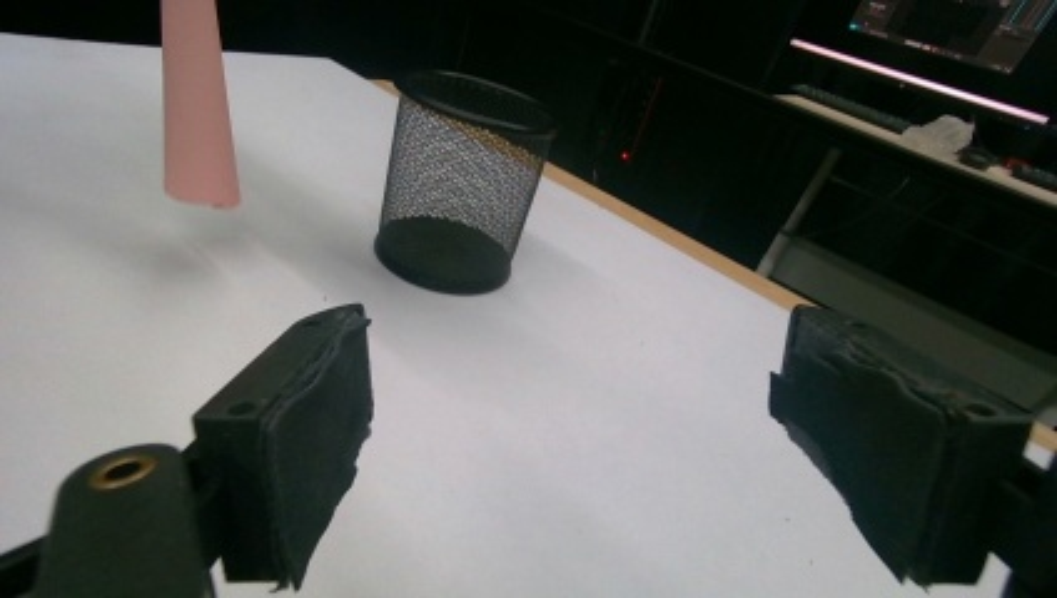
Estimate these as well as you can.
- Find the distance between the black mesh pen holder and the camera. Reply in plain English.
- Maybe 10.5 in.
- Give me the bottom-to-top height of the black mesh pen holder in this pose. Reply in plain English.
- I'd say 3.8 in.
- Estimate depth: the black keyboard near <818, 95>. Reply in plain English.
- 52.0 in or so.
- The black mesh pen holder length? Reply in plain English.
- It's 4.9 in long.
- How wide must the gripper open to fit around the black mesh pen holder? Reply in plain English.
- I'd estimate 3.0 in.
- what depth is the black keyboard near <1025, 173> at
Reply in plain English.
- That's 45.4 in.
